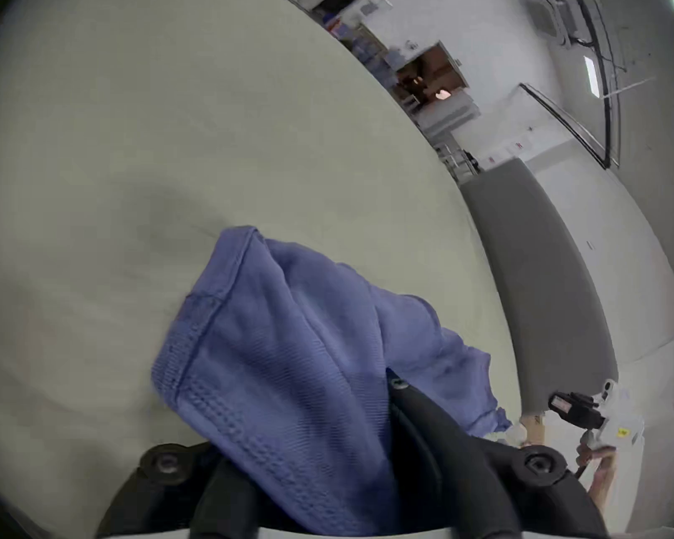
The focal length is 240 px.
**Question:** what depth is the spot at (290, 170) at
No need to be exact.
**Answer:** 211 millimetres.

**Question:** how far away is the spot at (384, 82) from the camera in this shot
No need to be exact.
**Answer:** 4578 millimetres.

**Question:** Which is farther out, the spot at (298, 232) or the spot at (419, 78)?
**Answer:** The spot at (419, 78).

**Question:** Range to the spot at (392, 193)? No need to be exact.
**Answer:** 385 millimetres.

